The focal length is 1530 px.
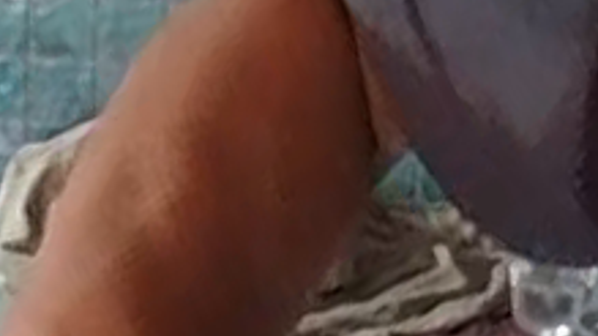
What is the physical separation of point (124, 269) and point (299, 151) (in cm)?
7.5

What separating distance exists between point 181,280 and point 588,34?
0.11m

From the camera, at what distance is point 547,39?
1.184 feet

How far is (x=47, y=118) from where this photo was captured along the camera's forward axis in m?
1.17

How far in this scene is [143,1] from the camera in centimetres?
114.5

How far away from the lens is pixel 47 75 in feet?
3.82

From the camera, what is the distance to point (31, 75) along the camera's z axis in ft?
3.82

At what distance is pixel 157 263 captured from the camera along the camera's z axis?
0.33 metres

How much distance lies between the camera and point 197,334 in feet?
1.09

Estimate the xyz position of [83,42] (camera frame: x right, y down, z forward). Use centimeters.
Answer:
(-16.2, -9.4, 115.1)

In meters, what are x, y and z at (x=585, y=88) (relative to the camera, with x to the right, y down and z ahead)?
(0.068, -0.019, 0.366)

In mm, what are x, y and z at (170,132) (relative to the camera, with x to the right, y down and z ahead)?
(-31, -8, 365)

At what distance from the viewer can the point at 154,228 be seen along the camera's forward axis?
337mm

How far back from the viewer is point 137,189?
348mm
